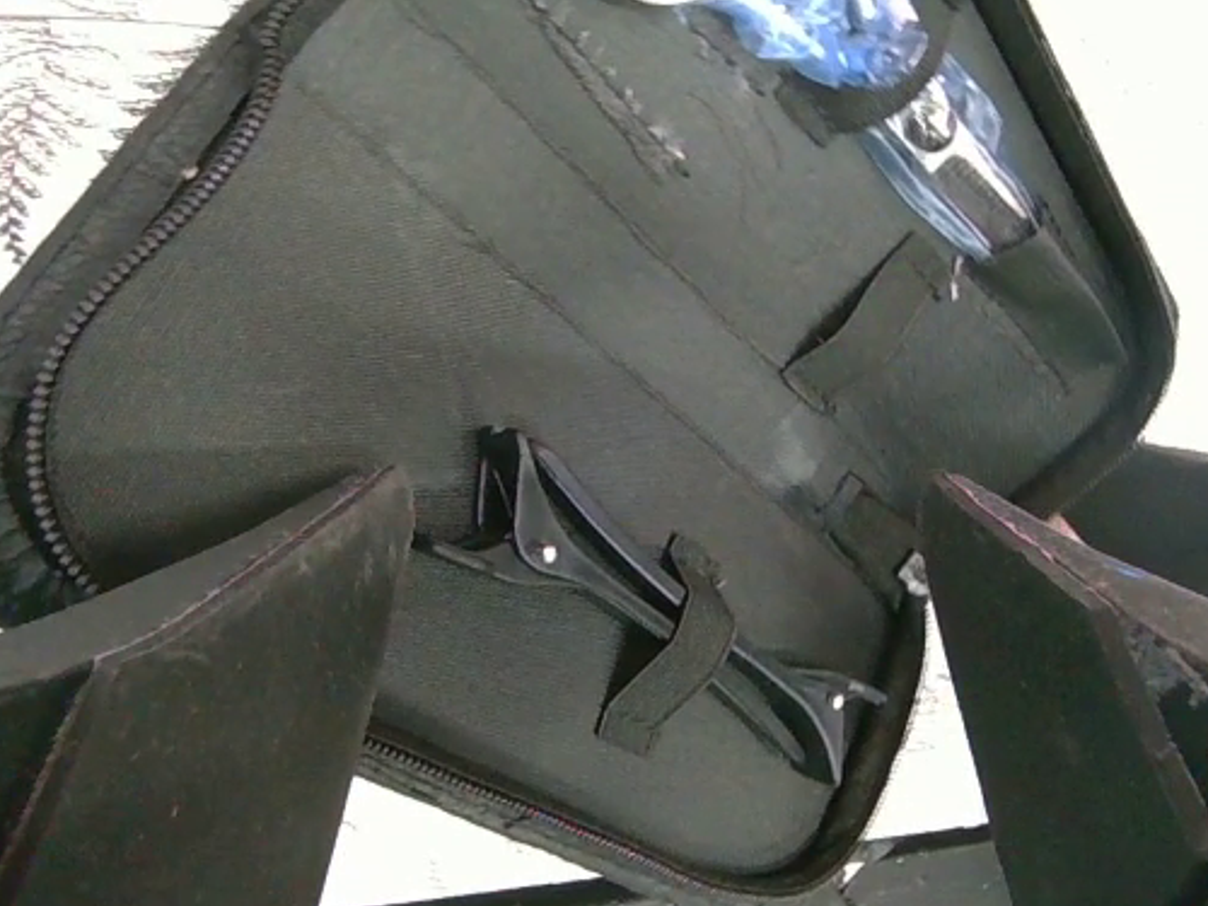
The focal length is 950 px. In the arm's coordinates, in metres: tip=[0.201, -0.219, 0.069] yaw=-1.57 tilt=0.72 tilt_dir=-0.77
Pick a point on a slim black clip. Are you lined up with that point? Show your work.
Slim black clip: pixel (646, 602)
Where the gripper would land if it went straight down: (562, 410)
Error right in the picture ≈ 0.014 m
Error up in the picture ≈ -0.044 m
Picture right, in the arm's axes = (cos(yaw), sin(yaw)) = (cos(-1.57), sin(-1.57)) = (0.001, -1.000)
Picture up, in the arm's axes = (-sin(yaw), cos(yaw)) = (1.000, 0.001)
Move = error right × picture right + error up × picture up = 0.014 × (0.001, -1.000) + (-0.044) × (1.000, 0.001) = (-0.044, -0.014) m
Target = tip + move = (0.201, -0.219) + (-0.044, -0.014) = (0.157, -0.233) m
Length of the move = √((-0.044)² + (-0.014)²) = 0.046 m
Lined up (within 0.02 m)? 0.046 ≥ 0.02, so no
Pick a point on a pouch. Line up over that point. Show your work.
Pouch: pixel (404, 276)
Where the gripper would land if it went straight down: (562, 410)
Error right in the picture ≈ -0.026 m
Error up in the picture ≈ 0.029 m
Picture right, in the arm's axes = (cos(yaw), sin(yaw)) = (cos(-1.57), sin(-1.57)) = (0.001, -1.000)
Picture up, in the arm's axes = (-sin(yaw), cos(yaw)) = (1.000, 0.001)
Move = error right × picture right + error up × picture up = -0.026 × (0.001, -1.000) + 0.029 × (1.000, 0.001) = (0.029, 0.026) m
Target = tip + move = (0.201, -0.219) + (0.029, 0.026) = (0.230, -0.193) m
Length of the move = √(0.029² + 0.026²) = 0.039 m
Lined up before moving (within 0.02 m)? 0.039 ≥ 0.02, so no
